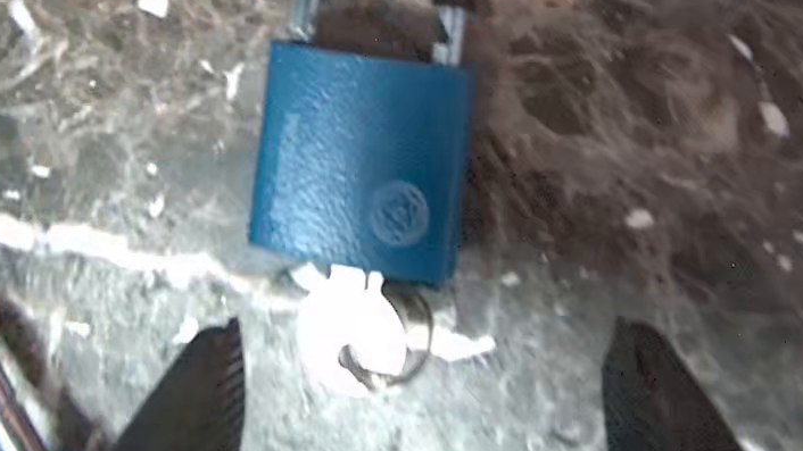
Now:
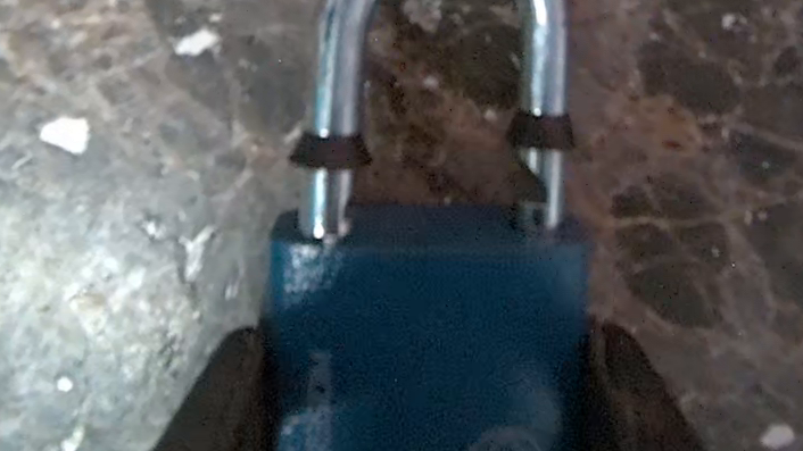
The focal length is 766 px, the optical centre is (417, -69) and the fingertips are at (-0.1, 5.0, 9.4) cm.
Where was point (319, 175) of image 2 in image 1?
out of view
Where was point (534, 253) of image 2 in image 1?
[435, 67]
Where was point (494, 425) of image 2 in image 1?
[396, 179]
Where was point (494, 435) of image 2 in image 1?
[394, 186]
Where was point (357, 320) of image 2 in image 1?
[314, 96]
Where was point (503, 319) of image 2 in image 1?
[407, 106]
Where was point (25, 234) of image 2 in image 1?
[129, 69]
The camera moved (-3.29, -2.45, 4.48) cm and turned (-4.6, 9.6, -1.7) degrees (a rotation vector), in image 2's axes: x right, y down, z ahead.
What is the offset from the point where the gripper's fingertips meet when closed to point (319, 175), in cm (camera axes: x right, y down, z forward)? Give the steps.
In image 1: out of view, so can't triangulate
Depth ≈ 8.5 cm
Right of the camera ≈ -1.1 cm
Down from the camera ≈ 2.5 cm
Offset = (right, down, depth) - fingertips = (-1.1, 2.5, 8.5) - (-0.1, 5.0, 9.4) = (-1.0, -2.5, -0.9) cm
Between the fingers? no
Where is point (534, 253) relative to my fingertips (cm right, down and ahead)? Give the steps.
In image 1: (435, 67)
Lens distortion: small
Corrected for the turn = (435, 67) rotated by (4.6, -9.6, 1.7) degrees = (303, 4)
Disparity in y = 4 - 253 = -249 px
Pixels from centre = 4 - (-69) = 73 px
Depth = (focal length × move down - pixels from centre × move ahead) / disparity = (766 × (-2.45) - 73 × 4.48) / (-249) = (-1876.7 - 327.04) / (-249) = -2203.74 / (-249) = 8.9 cm
Right of the camera ≈ 1.4 cm
Down from the camera ≈ 3.5 cm
Offset = (right, down, depth) - fingertips = (1.4, 3.5, 8.9) - (-0.1, 5.0, 9.4) = (1.5, -1.5, -0.5) cm
Between the fingers? maybe
